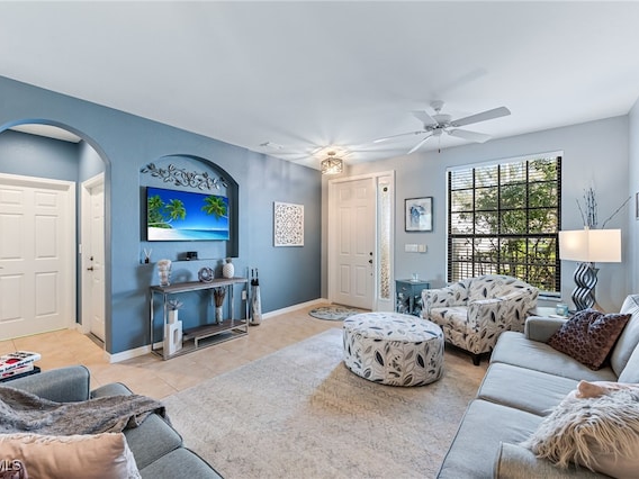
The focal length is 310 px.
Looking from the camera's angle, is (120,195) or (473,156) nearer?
(120,195)

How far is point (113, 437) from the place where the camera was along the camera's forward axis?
819 mm

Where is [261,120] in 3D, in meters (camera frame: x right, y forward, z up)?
(-0.66, 3.45, 1.33)

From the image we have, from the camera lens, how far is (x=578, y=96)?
9.91 feet

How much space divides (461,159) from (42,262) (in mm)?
5871

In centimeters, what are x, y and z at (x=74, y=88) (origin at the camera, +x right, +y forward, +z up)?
(-216, 261, 133)

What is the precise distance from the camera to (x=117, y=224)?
10.2 feet

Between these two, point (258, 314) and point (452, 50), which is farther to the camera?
point (258, 314)

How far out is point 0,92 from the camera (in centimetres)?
239

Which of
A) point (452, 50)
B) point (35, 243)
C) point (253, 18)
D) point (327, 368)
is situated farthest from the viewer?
point (35, 243)

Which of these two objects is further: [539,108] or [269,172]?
[269,172]

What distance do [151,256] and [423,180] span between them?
12.9ft

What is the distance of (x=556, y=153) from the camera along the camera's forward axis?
390cm

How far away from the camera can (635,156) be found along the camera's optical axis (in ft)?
10.5

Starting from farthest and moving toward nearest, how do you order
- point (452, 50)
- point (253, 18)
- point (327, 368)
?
point (327, 368)
point (452, 50)
point (253, 18)

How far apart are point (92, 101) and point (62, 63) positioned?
2.23ft

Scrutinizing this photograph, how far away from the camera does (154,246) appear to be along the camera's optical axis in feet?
11.4

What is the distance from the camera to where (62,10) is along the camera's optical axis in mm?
1734

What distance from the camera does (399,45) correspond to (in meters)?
2.16

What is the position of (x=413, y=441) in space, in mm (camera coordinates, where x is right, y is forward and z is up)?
(575, 1945, -1248)

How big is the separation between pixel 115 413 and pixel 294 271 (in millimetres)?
4079

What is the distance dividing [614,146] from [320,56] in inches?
136

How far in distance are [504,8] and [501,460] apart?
2247 millimetres
